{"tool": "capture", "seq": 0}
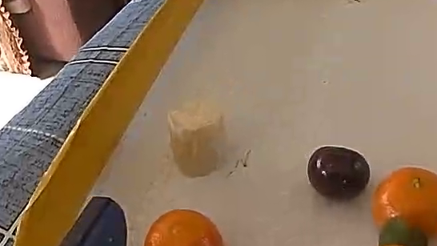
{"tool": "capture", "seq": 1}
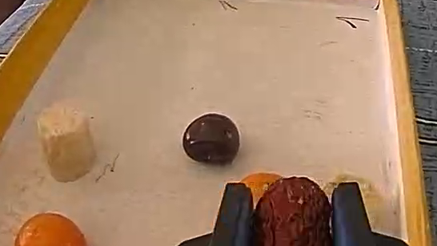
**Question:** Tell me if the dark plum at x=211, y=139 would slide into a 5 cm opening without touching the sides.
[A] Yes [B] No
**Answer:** [A] Yes

